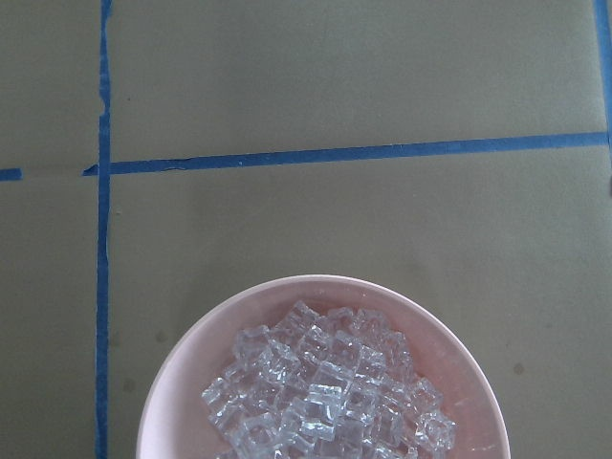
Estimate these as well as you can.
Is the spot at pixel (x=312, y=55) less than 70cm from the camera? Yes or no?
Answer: Yes
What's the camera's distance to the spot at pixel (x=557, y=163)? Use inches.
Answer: 13.5
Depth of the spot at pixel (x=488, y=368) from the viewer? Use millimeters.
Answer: 331
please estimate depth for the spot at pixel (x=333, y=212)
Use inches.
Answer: 13.8
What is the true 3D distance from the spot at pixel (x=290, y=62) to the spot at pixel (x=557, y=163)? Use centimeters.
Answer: 22.6
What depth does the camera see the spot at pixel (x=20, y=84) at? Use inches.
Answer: 14.9
